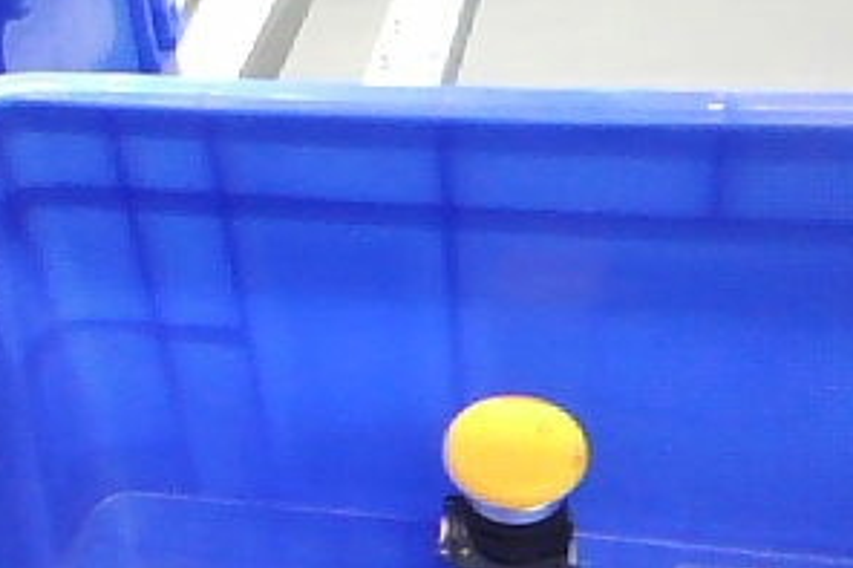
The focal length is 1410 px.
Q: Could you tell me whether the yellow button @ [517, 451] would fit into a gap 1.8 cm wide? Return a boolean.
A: false
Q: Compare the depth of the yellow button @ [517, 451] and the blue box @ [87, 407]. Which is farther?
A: the blue box
